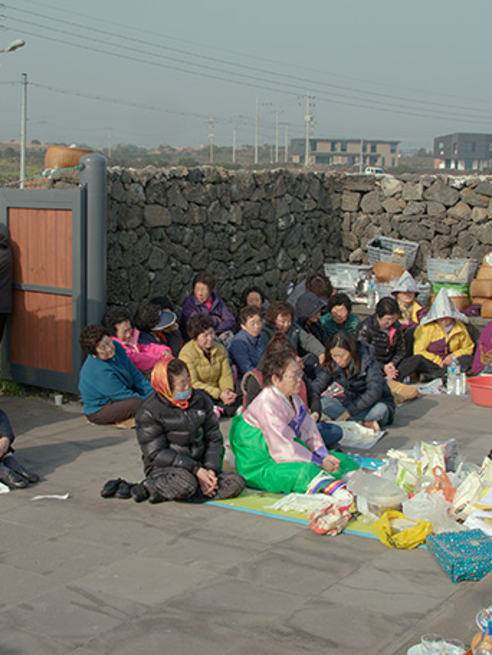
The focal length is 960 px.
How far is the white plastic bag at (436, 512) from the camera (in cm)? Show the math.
Edge pixels: (402, 503), (463, 528)
Real size ≈ 41.1 cm
Size in the image = √((463 − 402)² + (528 − 503)²) = 66 px
Distance from the camera = focal length × real size / size in the image = 960 × 41.1 / 66 = 597.8 cm
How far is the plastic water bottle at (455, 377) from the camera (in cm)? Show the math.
Edge pixels: (453, 359), (456, 395)
Real size ≈ 39.2 cm
Size in the image = √((456 − 453)² + (395 − 359)²) = 36 px
Distance from the camera = focal length × real size / size in the image = 960 × 39.2 / 36 = 1045.3 cm
